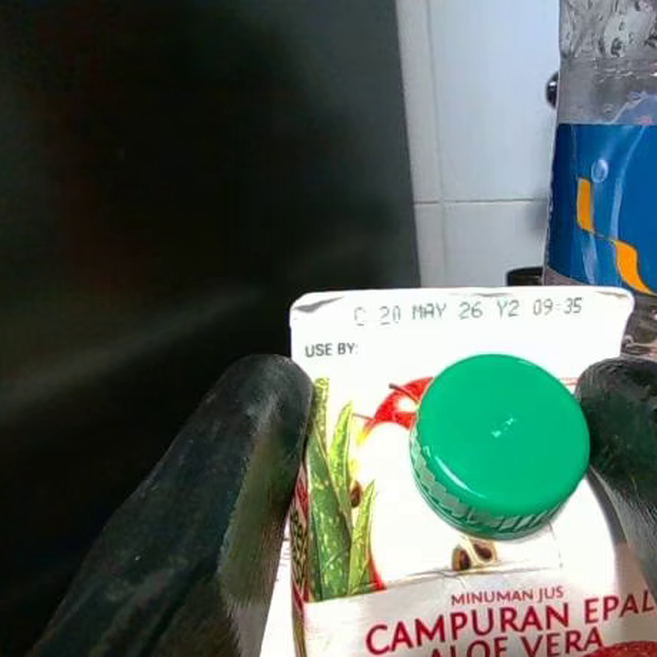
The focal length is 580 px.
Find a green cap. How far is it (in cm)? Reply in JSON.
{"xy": [499, 444], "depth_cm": 8.9}
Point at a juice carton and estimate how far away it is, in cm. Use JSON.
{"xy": [470, 573], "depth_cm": 9.1}
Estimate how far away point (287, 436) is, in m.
0.09
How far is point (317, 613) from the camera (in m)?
0.09
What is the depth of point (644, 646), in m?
0.10
